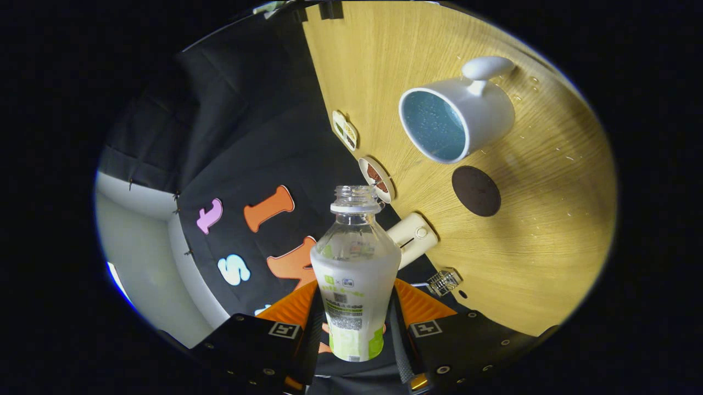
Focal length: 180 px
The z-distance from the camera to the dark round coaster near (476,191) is 22.2 cm.
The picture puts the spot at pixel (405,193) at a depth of 48.5 cm.
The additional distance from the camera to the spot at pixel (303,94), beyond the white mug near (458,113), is 84.4 cm.
